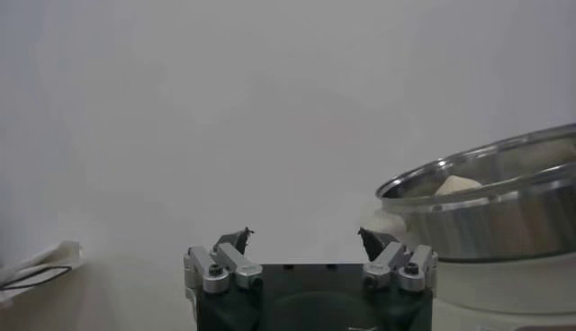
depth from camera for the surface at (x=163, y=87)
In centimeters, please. 66.2 cm
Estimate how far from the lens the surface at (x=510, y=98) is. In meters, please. 0.684 m
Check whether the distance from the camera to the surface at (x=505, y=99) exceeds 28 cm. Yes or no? yes
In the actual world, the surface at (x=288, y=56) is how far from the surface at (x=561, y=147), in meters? 0.512 m
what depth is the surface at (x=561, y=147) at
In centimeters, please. 41.3 cm
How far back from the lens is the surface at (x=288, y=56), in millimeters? 667 mm
